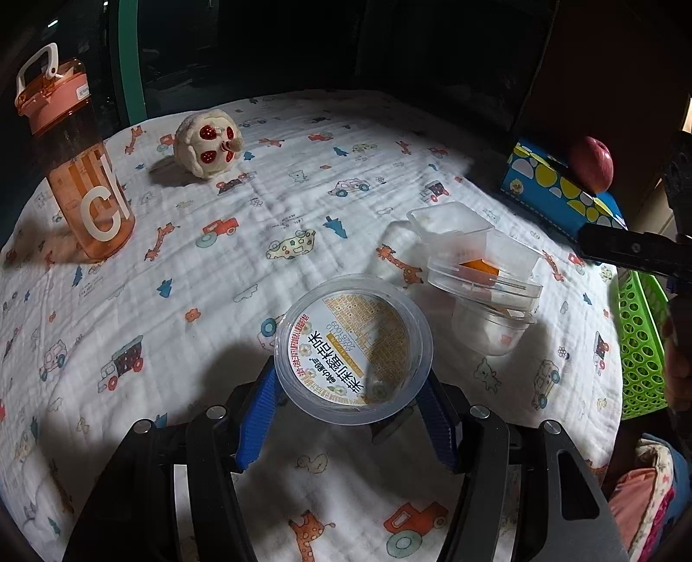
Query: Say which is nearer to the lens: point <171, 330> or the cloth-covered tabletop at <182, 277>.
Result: point <171, 330>
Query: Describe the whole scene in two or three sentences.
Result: A table is covered with a white cloth printed with giraffes, cars and tractors. On it are an orange-tinted bottle, a cream-coloured round object with red patches, some clear plastic containers and a blue patterned box with a reddish round object on top. In front, a black gripper with blue pads is at a round container with a printed lid, and a bright green basket sits off to the right.
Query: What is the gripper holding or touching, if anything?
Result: It appears to be holding a round, clear plastic container with a printed lid between its blue pads.
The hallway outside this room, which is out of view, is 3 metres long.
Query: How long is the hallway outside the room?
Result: 3 metres
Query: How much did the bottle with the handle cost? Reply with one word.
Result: Unknown
